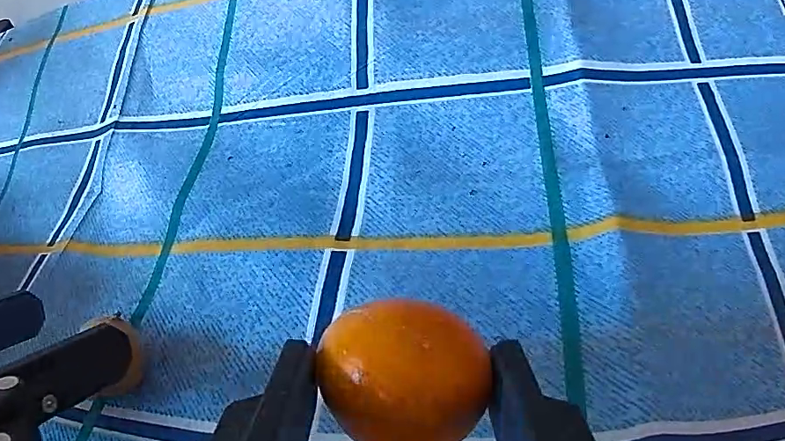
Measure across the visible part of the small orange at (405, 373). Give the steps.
Real span ~ 3.3 cm
Edge pixels: (341, 424), (468, 324)
Span in the image = sqrt((468 - 341)**2 + (424 - 324)**2) = 162 px
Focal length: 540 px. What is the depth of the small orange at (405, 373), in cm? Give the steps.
Depth = focal length * real span / span in the image = 540 * 3.3 / 162 = 11.0 cm
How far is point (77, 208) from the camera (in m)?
0.244
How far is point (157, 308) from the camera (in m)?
0.190
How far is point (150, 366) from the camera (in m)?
0.170
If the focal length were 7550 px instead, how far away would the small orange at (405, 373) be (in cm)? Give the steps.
Depth = focal length * real span / span in the image = 7550 * 3.3 / 162 = 153.8 cm
